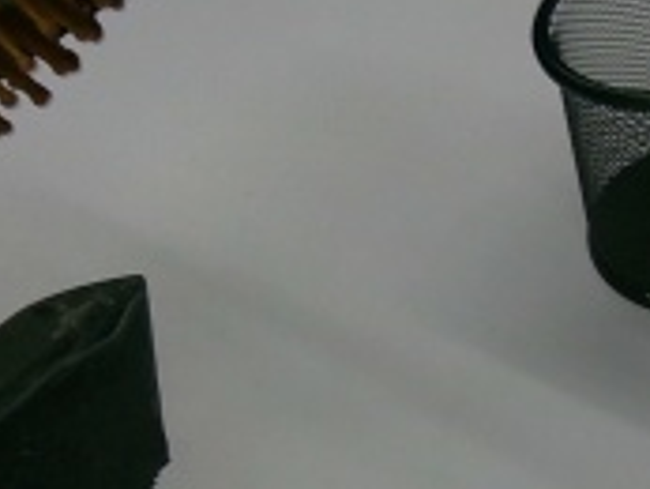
I'd like to know the distance between point [148, 69] and point [415, 453].
A: 32.5cm
B: 47.2cm
A: 32.5cm
Is point [231, 253] located more distant from the camera compared to point [385, 355]?
A: Yes
B: No
A: Yes
Depth check: is point [415, 453] in front of point [343, 261] from the camera's point of view?
A: No
B: Yes
B: Yes
I'd like the distance from the camera to point [148, 69].
A: 51.3cm
B: 118.7cm
C: 78.0cm
A: 51.3cm
I want to know how far point [479, 171] is from the camera.
A: 35.1cm
B: 12.3cm
C: 20.8cm
A: 35.1cm
